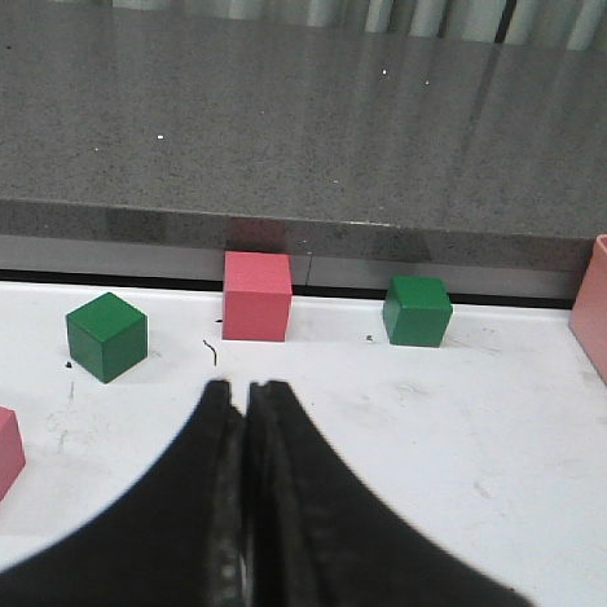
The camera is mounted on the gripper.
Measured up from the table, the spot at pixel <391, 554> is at 0.346 meters.
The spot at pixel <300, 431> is 0.329 meters above the table.
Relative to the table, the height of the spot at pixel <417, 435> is 0.000 meters.
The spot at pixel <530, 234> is 0.094 meters above the table.
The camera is 0.407 meters above the table.
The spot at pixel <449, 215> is 0.093 meters above the table.
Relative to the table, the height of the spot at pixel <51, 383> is 0.000 meters.
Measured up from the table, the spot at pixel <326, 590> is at 0.349 meters.
